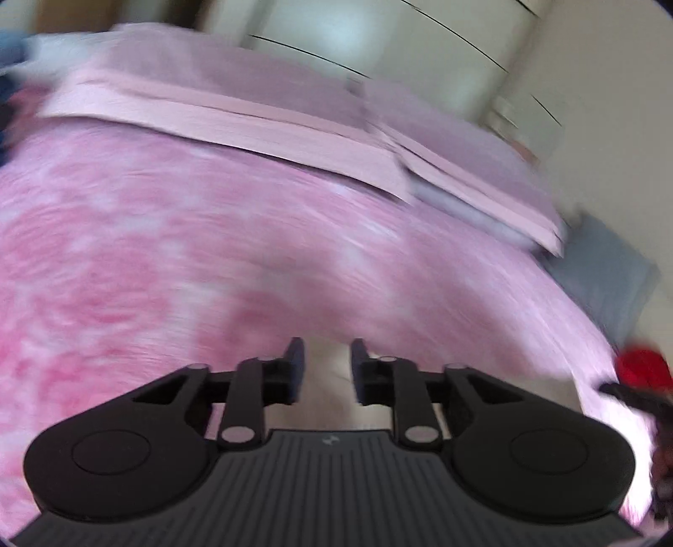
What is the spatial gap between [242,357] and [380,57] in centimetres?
199.6

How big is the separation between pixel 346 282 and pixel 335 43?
181.8 cm

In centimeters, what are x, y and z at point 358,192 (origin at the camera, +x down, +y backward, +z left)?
(-14.6, -56.4, -4.5)

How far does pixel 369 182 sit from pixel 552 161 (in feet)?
4.62

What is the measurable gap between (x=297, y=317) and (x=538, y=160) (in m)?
1.76

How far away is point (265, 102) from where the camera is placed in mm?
457

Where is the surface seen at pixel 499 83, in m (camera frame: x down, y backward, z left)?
(-1.341, -1.715, -1.177)

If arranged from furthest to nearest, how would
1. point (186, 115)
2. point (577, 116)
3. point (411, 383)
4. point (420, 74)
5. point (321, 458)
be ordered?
point (420, 74) > point (577, 116) > point (186, 115) > point (411, 383) > point (321, 458)

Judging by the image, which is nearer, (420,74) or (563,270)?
(563,270)

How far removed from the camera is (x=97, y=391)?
0.459 feet

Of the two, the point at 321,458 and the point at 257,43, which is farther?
the point at 257,43

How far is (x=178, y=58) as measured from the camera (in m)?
0.41

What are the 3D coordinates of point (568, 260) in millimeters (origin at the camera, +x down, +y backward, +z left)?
(-39, -790, -738)

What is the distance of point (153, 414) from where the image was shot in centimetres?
6.1

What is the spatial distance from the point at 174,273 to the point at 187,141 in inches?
12.44

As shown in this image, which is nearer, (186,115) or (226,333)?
(226,333)

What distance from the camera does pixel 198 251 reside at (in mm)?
283

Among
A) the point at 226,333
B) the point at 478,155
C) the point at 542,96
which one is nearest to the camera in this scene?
the point at 226,333

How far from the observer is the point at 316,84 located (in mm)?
562

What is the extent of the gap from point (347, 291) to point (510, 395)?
0.879 feet

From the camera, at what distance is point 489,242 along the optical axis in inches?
28.64

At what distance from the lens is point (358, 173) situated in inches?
21.93

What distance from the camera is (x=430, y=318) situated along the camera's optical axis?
365 millimetres
